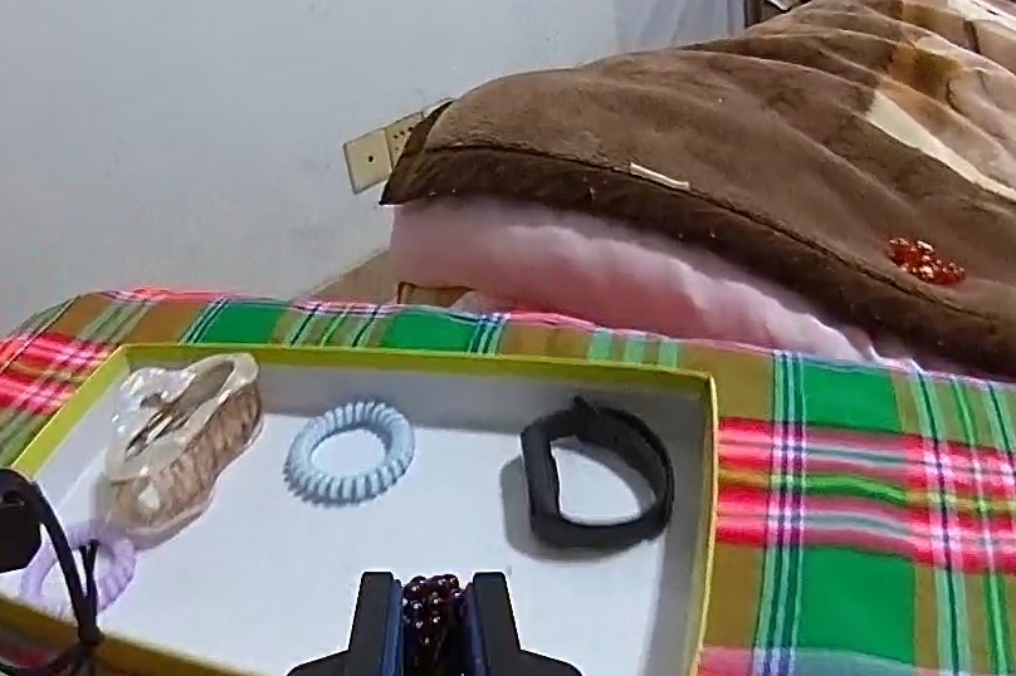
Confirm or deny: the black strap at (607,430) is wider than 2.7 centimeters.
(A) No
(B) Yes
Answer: (B)
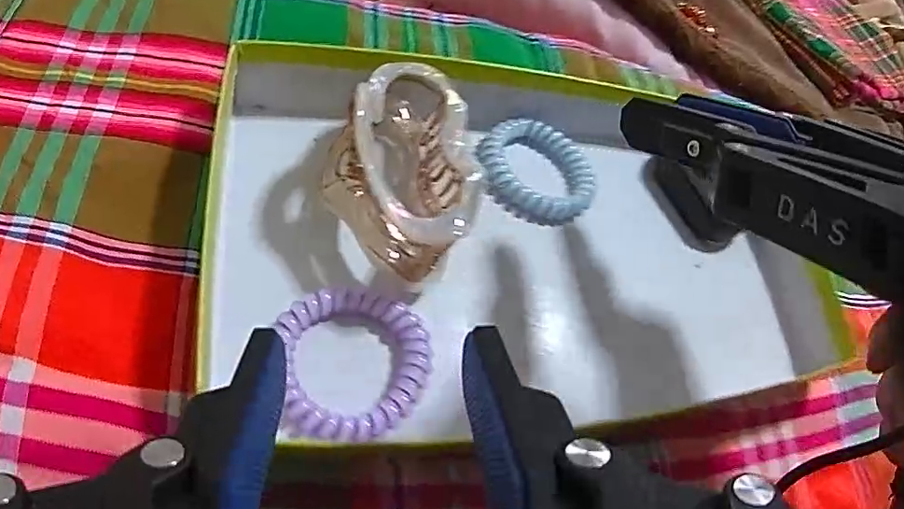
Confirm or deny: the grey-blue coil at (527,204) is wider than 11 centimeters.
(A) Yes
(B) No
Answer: (B)
